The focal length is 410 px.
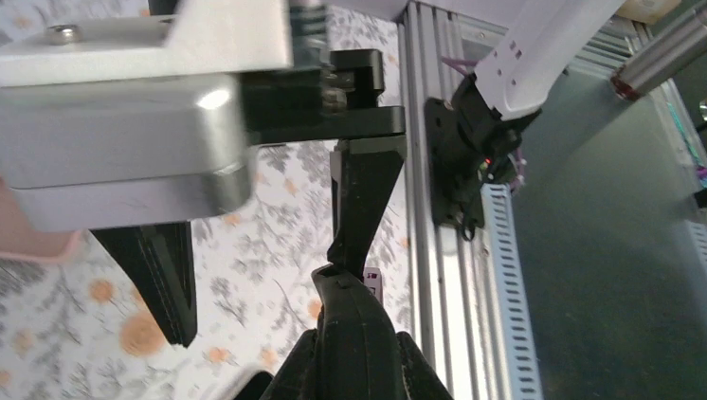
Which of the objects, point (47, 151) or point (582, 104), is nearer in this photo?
point (47, 151)

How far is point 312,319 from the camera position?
0.414 m

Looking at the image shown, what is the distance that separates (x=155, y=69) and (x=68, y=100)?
0.015 meters

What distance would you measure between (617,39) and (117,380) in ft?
3.378

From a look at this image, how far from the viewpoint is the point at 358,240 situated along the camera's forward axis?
0.150 meters

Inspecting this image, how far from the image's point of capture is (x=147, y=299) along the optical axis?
0.479 ft

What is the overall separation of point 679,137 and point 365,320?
92.3cm

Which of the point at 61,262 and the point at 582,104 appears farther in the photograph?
the point at 582,104

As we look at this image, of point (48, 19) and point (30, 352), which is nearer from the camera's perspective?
point (30, 352)

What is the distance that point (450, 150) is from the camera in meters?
0.524

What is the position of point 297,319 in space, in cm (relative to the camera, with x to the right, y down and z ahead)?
(-5.7, 12.1, 41.0)

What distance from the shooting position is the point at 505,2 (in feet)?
2.331

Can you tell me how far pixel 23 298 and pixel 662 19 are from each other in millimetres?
1199

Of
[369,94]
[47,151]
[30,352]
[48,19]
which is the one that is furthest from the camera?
[48,19]

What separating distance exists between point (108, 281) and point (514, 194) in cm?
49.9

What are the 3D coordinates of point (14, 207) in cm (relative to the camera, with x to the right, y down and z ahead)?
(-31.2, 0.7, 36.9)

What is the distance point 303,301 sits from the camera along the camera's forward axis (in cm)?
41.9

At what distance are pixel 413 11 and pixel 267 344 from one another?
0.571 m

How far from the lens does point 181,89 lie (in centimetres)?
7.0

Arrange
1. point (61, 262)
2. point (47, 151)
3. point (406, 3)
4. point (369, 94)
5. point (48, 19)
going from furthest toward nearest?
point (406, 3) → point (48, 19) → point (61, 262) → point (369, 94) → point (47, 151)

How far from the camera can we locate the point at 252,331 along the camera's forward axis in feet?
1.285

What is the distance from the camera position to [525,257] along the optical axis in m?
0.530

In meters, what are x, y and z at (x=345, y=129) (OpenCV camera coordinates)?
(-0.003, -0.022, 0.130)
